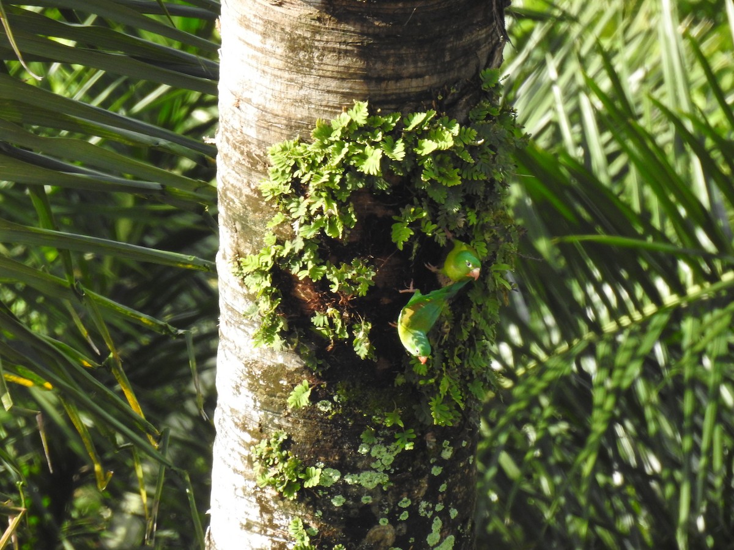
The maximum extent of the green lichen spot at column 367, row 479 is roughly 0.07 m.
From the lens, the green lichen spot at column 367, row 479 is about 1.80 m away.
